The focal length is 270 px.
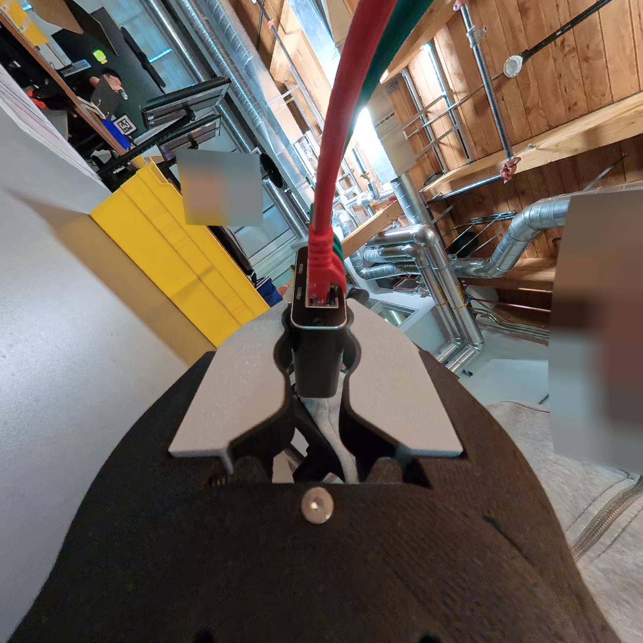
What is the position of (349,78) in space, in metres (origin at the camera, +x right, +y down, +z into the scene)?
(0.006, -0.054, 0.060)

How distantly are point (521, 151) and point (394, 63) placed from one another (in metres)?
1.37

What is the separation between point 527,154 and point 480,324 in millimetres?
2112

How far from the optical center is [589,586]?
21.1 cm

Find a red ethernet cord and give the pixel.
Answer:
(334, 139)

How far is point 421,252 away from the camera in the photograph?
291.7 centimetres

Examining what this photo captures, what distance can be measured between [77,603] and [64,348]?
0.14 meters

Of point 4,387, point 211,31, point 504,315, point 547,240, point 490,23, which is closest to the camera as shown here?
point 4,387

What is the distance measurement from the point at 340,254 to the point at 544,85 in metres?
3.04

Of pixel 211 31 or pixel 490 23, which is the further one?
pixel 211 31

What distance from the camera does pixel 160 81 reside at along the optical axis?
4637 mm

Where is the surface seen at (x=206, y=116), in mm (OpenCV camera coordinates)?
(-522, -933, 1227)

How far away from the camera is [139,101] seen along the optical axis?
4.54 meters

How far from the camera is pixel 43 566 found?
0.251ft

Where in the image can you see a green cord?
(379, 52)

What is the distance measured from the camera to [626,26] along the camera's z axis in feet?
5.13

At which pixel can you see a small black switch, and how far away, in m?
[314,365], 0.115 m

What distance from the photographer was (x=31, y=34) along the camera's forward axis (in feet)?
6.08

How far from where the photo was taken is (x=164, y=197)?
34.3cm

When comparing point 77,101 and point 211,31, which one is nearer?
point 77,101
